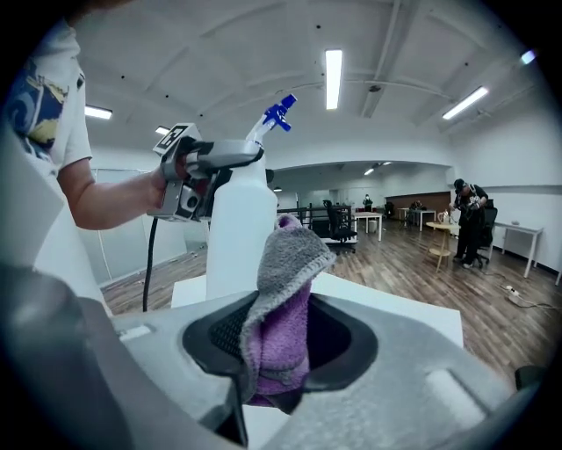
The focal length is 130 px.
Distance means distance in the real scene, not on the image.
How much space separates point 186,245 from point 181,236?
13.02 inches

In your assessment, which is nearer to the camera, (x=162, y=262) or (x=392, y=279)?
(x=392, y=279)

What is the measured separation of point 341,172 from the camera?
16.357 feet

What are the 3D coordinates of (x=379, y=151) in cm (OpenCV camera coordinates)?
(243.6, -188.5, 266.5)

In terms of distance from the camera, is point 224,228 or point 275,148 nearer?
point 224,228

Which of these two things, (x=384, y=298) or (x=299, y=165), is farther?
(x=299, y=165)

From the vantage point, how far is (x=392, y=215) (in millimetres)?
5457

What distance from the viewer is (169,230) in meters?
2.991

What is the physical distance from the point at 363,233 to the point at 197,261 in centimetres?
505.6

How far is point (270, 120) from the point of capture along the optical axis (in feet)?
0.520

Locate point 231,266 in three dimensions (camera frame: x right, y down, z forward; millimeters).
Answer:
(-55, 43, 132)

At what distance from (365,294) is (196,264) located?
3.185 metres

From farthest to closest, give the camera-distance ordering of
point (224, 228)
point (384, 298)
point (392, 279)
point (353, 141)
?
point (353, 141) > point (392, 279) > point (384, 298) > point (224, 228)

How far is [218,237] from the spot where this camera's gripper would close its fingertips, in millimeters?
82

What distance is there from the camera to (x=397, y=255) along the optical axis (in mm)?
2126

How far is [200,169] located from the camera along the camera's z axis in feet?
0.507

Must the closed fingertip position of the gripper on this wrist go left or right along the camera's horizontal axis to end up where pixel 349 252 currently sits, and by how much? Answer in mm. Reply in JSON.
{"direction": "right", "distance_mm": 1425}

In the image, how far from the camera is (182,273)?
7.013 feet

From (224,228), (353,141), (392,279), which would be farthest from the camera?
(353,141)

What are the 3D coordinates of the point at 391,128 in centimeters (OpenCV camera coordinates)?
(278.3, -251.6, 239.7)

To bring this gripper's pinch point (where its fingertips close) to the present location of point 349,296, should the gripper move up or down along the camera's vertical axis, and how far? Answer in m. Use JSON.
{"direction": "down", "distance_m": 0.181}

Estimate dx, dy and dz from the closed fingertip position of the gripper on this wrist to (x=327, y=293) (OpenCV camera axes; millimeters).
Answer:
(163, 182, 318)

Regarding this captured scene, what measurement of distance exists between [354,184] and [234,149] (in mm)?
6010

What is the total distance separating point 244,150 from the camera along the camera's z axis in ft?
0.454

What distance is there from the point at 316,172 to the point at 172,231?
5.359m

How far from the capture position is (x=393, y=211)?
5.421m

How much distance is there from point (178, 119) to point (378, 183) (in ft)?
23.764
